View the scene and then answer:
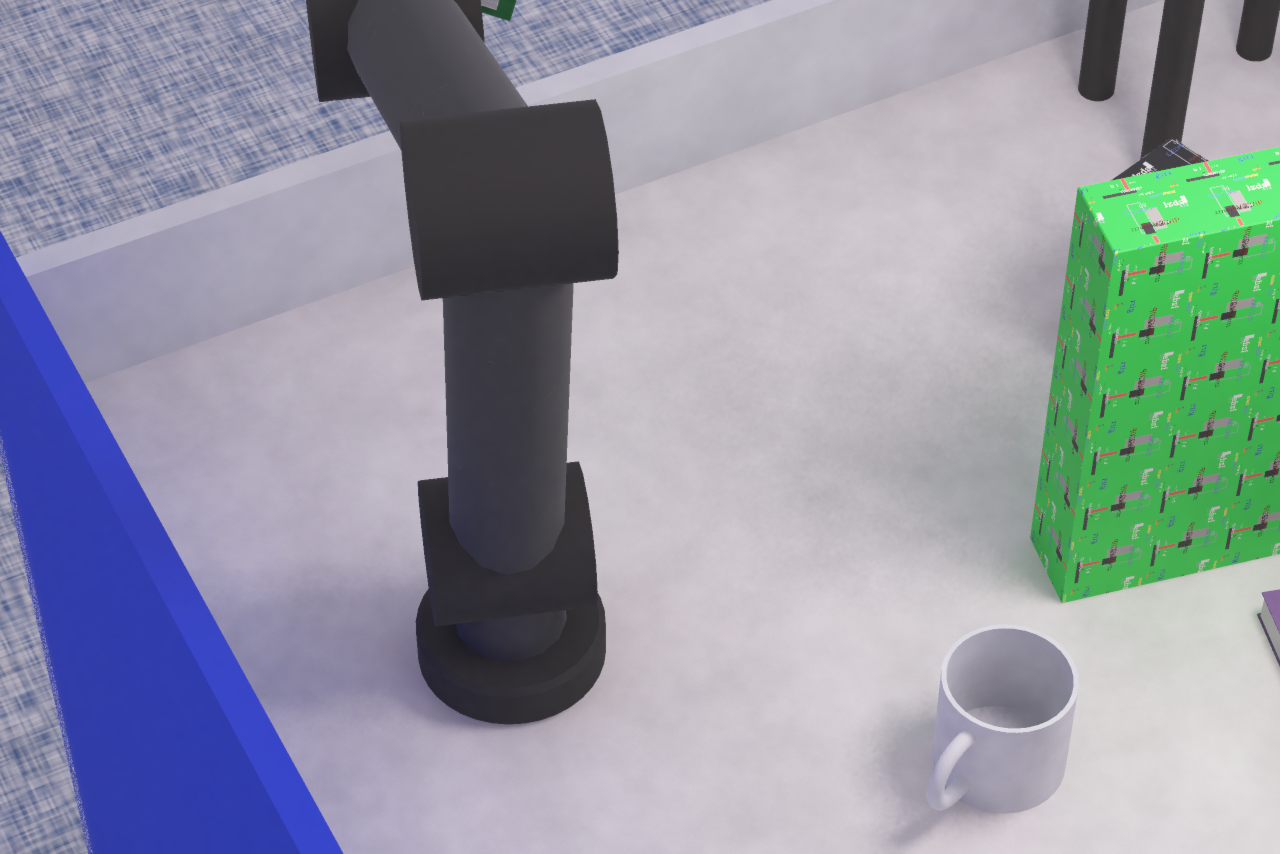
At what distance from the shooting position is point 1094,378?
187.8 cm

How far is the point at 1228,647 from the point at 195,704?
2.130 ft

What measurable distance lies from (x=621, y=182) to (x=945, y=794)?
22.91 inches

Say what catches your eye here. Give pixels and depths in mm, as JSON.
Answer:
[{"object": "mug", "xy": [1002, 696], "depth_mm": 1962}]

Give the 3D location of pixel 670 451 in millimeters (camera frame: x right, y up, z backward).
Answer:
(20, -16, -2118)

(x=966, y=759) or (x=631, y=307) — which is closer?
(x=966, y=759)

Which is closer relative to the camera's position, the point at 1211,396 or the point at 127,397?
the point at 1211,396

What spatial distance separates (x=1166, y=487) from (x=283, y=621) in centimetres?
55.7

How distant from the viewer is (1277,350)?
1905 millimetres

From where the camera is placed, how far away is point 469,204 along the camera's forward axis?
5.061 ft

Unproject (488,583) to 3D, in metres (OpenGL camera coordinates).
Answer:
(-0.089, -0.092, -1.885)

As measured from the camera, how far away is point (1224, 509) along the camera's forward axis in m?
2.005

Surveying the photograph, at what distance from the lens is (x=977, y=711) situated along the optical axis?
1.967 m

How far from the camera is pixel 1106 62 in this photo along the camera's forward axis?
2.325m

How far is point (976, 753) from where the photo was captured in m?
1.885

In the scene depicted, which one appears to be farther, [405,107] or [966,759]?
[966,759]

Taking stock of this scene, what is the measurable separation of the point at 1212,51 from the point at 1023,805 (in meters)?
0.720

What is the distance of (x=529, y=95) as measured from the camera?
2189 mm
